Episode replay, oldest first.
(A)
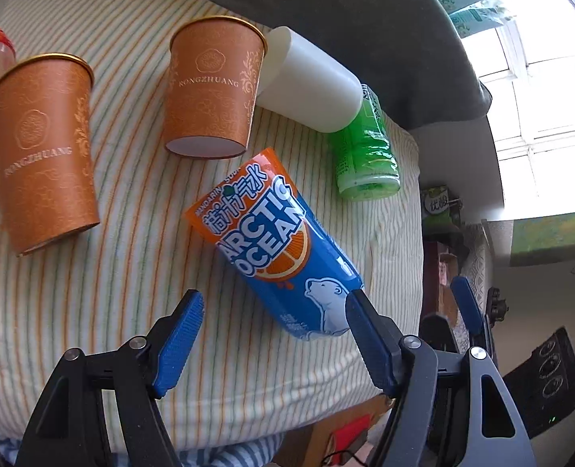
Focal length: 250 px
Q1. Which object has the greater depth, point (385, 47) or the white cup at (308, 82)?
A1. point (385, 47)

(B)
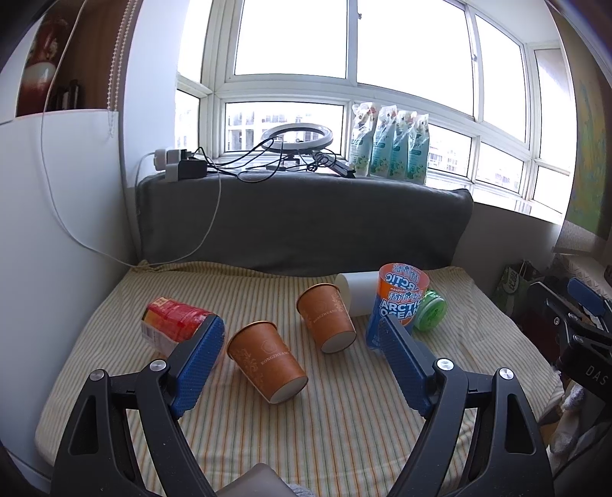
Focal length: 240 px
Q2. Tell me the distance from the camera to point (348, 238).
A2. 51.8 cm

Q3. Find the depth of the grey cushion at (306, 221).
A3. 49.5 cm

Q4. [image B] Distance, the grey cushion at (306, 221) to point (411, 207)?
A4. 24.9 cm

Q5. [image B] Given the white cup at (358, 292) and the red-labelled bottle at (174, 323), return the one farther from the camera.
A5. the white cup

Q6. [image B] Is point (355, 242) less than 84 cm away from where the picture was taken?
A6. yes

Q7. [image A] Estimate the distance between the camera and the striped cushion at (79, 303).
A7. 10.2 cm

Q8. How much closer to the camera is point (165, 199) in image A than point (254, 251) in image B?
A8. 36.2 cm

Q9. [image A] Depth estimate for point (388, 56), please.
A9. 28.3 cm

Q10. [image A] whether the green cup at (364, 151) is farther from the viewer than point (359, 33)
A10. no

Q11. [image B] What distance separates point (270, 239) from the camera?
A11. 50.2 cm

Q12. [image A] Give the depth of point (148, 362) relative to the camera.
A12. 6.4 cm

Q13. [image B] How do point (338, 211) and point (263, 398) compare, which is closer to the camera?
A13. point (263, 398)

